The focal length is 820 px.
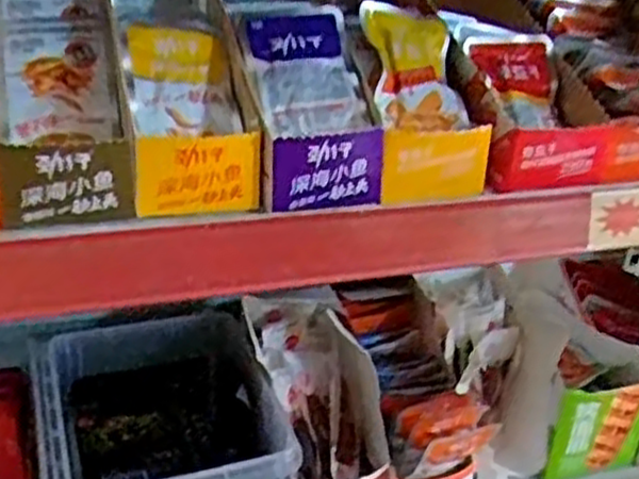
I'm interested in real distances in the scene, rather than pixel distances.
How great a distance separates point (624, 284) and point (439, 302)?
18.8cm

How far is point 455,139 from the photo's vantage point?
502 millimetres

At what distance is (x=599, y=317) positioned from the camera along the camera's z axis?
31.45 inches

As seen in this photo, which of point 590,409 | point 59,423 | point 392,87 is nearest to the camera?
point 392,87

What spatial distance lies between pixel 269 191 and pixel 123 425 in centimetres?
27.8

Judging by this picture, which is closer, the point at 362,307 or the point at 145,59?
the point at 145,59

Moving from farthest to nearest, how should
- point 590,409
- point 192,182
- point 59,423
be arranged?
point 590,409
point 59,423
point 192,182

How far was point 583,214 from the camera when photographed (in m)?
0.533

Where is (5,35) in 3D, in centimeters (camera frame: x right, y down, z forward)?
(-20.0, -13.1, 54.0)

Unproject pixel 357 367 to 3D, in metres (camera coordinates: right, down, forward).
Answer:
(0.031, 0.104, 0.670)

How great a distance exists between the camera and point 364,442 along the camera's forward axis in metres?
0.674

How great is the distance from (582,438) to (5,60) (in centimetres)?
54.1

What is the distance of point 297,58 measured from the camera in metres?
0.525

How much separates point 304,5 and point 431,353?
323 millimetres

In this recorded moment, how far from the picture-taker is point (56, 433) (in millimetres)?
610

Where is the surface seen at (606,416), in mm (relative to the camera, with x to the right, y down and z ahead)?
(249, 154, 700)

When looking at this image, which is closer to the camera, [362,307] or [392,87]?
[392,87]

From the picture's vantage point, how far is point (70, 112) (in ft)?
1.695

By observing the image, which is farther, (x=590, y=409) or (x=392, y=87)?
(x=590, y=409)

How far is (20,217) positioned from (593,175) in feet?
1.185

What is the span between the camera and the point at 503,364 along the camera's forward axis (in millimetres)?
746

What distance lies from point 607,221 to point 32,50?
0.392m

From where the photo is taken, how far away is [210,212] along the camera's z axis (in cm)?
48.6
